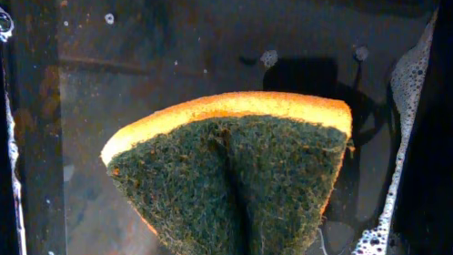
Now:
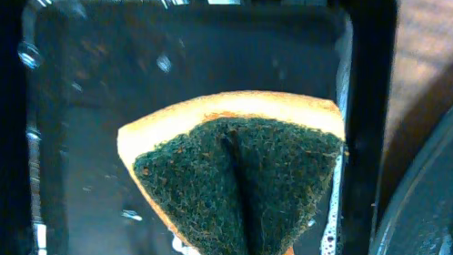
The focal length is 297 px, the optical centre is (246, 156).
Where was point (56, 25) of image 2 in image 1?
out of view
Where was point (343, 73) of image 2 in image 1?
[421, 42]
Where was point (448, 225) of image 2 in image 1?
out of view
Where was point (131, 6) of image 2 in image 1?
out of view
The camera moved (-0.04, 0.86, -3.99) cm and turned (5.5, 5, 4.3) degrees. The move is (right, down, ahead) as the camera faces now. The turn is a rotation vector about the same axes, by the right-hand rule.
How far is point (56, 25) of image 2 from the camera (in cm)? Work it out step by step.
Match in image 1: out of view, so can't triangulate
Depth by eye: about 15.5 cm
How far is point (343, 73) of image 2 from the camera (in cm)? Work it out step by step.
Match in image 1: (421, 42)
Lens distortion: small
Corrected for the turn = (421, 42) rotated by (-5.5, -5, -4.3) degrees = (376, 67)
Shift in x = 376 - 343 = 33 px
Pixels from centre = 376 - 246 = 130 px
Depth = (focal length * move right - pixels from centre * move ahead) / shift = (297 * (-0.04) - 130 * (-3.99)) / 33 = (-11.88 - (-518.7)) / 33 = 506.82 / 33 = 15.4 cm
